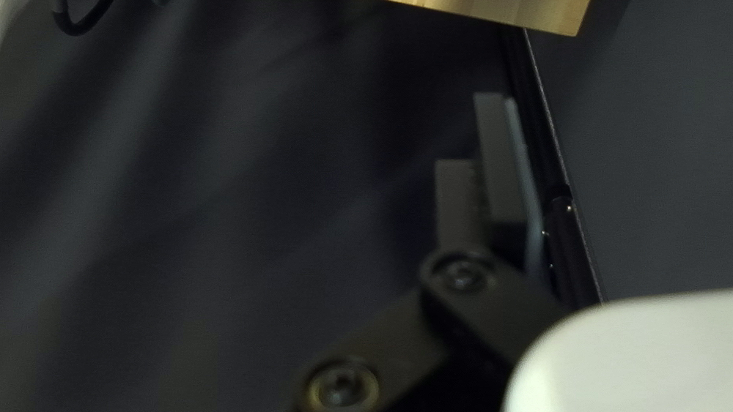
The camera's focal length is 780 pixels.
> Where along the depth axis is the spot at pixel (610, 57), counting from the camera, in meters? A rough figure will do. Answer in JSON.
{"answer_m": 0.80}
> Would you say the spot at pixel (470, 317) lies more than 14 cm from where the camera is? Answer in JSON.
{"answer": false}
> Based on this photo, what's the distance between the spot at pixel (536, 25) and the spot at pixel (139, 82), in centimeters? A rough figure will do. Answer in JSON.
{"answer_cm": 51}
